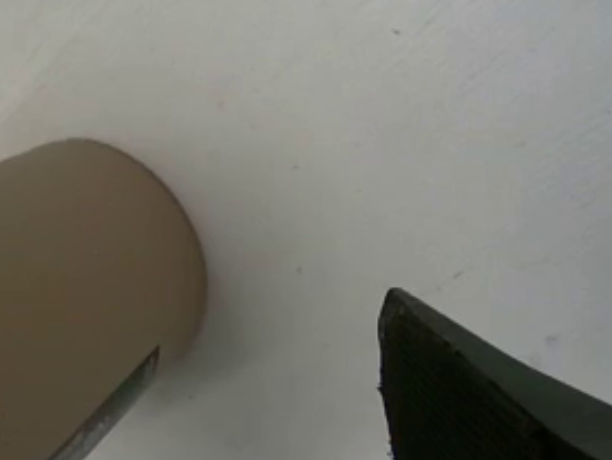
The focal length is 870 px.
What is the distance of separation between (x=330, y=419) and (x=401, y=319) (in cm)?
38.8

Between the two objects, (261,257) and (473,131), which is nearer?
(473,131)

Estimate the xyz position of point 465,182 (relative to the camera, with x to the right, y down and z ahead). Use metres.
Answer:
(0.073, -0.023, 0.424)

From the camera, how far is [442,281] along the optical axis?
45.0 centimetres

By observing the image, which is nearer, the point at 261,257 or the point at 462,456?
the point at 462,456

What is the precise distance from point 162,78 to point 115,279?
0.116 metres

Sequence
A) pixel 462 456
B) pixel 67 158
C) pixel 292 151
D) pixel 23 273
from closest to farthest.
pixel 462 456 → pixel 23 273 → pixel 292 151 → pixel 67 158

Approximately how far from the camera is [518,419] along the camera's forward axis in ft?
0.313

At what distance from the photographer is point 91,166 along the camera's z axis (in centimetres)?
48.3

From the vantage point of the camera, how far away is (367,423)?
505 mm

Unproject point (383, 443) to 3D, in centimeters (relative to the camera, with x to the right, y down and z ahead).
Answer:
(4.2, 12.1, 50.6)

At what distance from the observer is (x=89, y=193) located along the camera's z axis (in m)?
0.461

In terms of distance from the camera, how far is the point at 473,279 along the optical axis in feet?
1.452

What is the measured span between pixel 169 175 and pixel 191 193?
0.017 m

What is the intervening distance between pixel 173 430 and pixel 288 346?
12.5cm

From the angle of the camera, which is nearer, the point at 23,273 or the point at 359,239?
the point at 23,273

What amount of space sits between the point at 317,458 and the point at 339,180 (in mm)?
183

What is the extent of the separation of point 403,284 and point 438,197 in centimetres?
5.3

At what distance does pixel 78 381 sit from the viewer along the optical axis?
40.0cm

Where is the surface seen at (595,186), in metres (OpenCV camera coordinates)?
(0.124, -0.019, 0.400)

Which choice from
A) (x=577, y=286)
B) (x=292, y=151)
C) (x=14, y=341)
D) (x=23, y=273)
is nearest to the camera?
(x=14, y=341)

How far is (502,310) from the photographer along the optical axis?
442mm

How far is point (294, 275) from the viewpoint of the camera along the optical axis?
1.597ft
